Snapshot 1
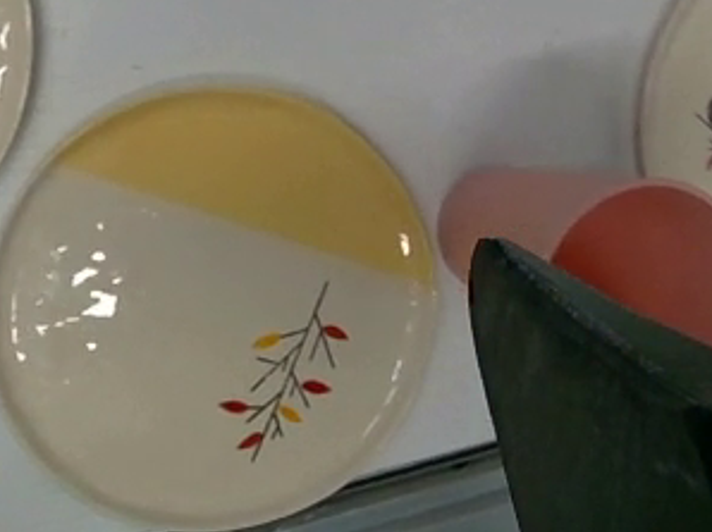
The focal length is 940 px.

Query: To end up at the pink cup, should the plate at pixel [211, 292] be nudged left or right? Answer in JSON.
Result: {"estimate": "right"}
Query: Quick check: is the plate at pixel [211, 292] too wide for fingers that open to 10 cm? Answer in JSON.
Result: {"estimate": true}
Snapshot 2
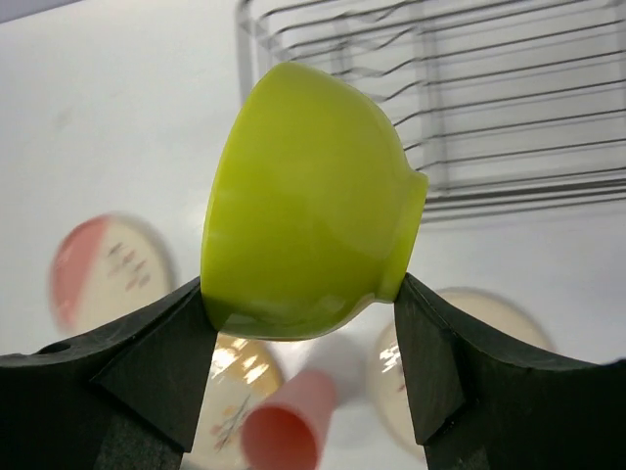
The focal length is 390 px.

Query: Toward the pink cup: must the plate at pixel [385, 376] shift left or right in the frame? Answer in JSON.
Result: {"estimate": "left"}
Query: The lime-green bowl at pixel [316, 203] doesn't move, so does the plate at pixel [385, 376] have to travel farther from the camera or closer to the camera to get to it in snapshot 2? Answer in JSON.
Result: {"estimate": "closer"}
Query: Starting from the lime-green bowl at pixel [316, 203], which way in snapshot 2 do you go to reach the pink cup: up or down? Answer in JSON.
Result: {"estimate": "down"}
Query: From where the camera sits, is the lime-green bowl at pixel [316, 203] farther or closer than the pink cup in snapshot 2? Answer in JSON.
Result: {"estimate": "closer"}
